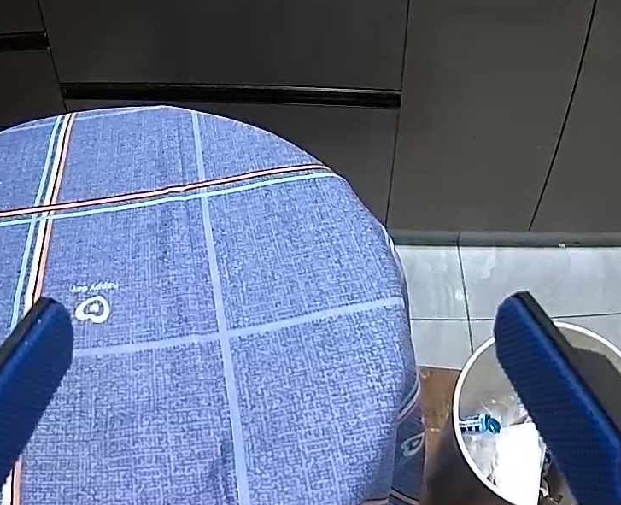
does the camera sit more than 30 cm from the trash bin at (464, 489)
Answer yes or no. Yes.
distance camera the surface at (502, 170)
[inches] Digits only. 40.3
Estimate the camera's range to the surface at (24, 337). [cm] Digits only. 9.3
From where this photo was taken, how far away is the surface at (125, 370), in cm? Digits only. 34.8
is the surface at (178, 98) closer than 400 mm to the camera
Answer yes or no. No.
